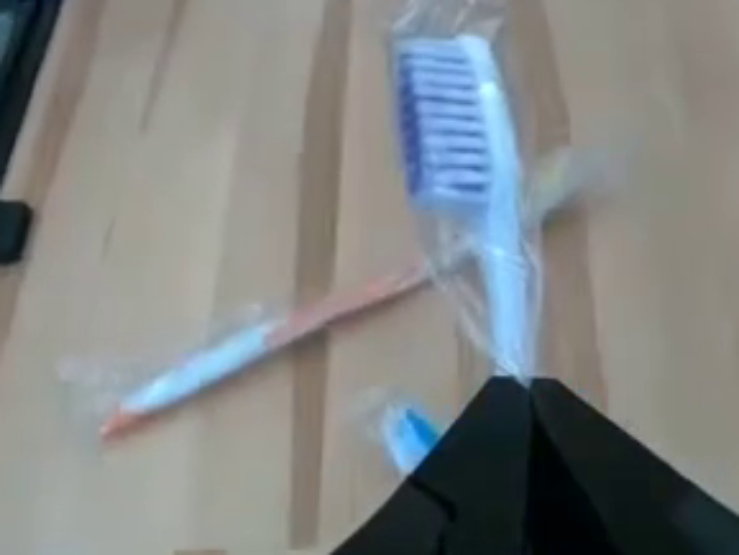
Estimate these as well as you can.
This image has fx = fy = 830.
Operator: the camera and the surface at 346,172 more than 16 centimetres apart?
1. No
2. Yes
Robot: 2
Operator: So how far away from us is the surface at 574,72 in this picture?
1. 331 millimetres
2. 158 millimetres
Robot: 1
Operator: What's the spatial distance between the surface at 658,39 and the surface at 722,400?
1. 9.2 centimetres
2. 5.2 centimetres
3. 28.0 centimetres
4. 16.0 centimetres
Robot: 4
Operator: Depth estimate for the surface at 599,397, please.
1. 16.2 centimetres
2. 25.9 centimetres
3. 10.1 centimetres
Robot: 2
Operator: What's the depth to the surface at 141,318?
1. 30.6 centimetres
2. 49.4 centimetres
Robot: 1
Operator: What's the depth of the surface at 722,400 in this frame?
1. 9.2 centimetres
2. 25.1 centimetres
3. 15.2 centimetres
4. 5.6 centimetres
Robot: 2
